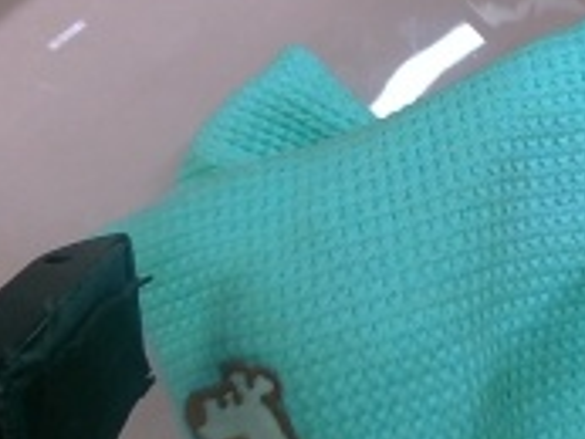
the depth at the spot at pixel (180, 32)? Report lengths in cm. 18.1
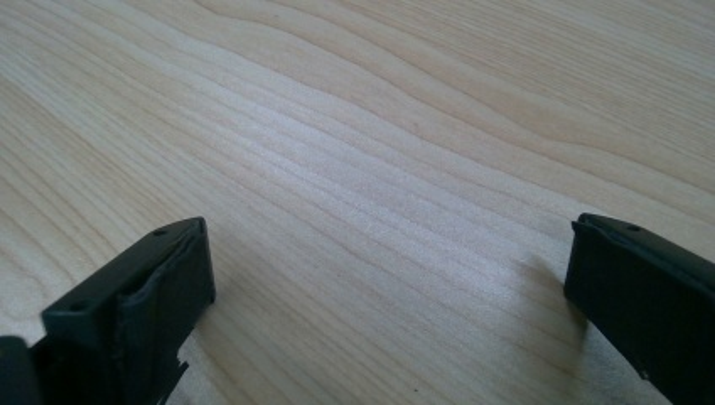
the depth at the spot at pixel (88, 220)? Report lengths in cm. 10.6
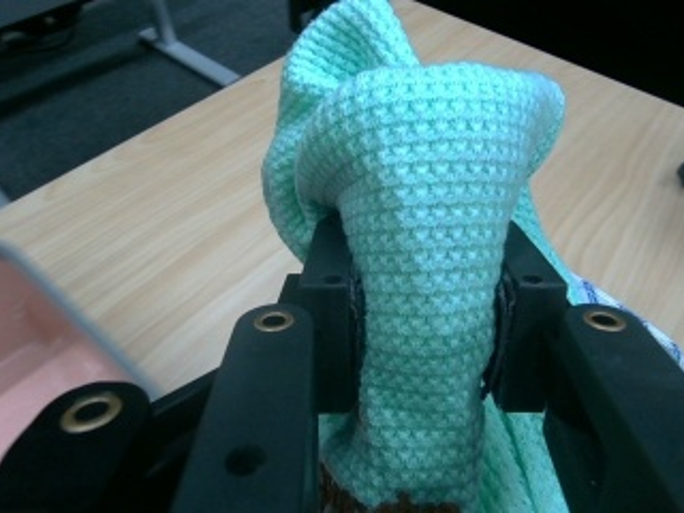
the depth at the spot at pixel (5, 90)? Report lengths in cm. 157.6
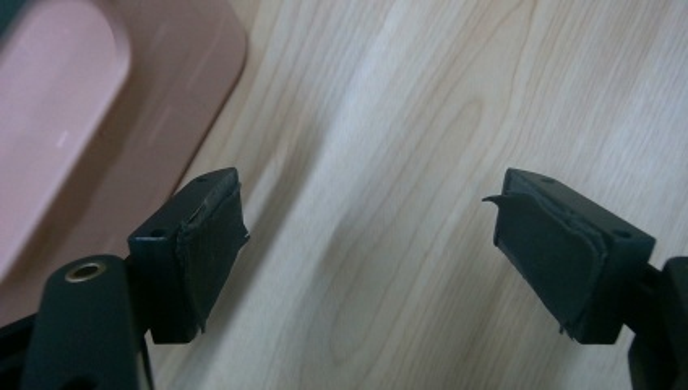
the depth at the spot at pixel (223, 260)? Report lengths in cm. 9.1
